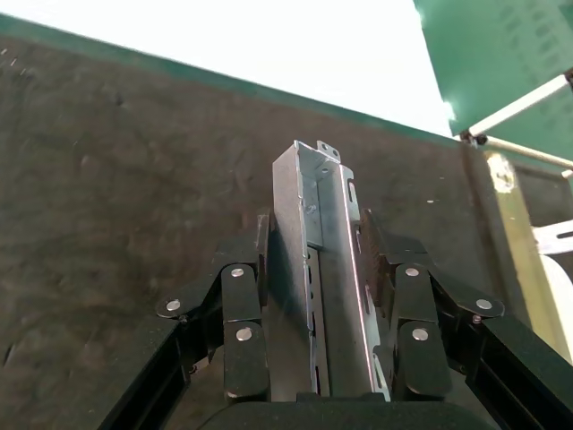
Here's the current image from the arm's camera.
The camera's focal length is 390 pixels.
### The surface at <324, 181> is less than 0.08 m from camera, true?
Nope

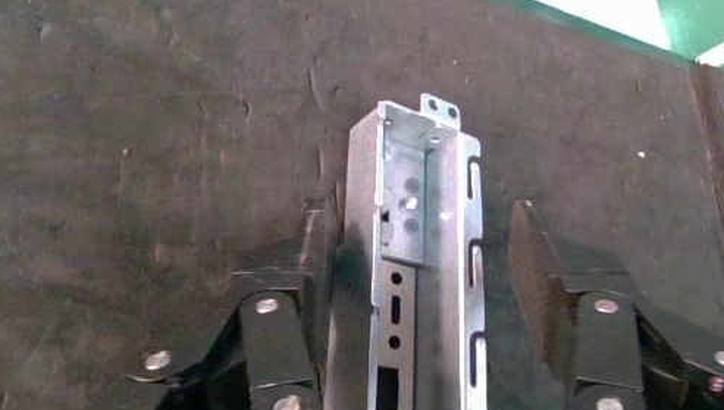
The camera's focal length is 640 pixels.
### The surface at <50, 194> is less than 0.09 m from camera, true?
Nope

